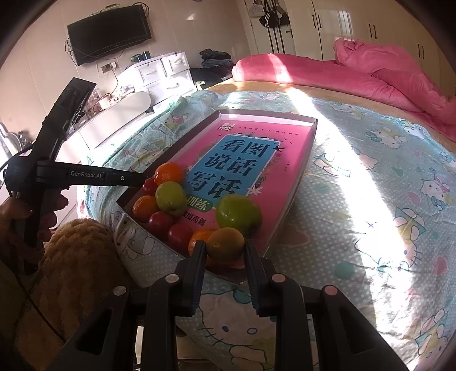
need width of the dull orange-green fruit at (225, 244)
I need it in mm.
26 mm.

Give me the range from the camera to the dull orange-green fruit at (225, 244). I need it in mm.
112 mm.

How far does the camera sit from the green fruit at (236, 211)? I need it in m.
0.161 m.

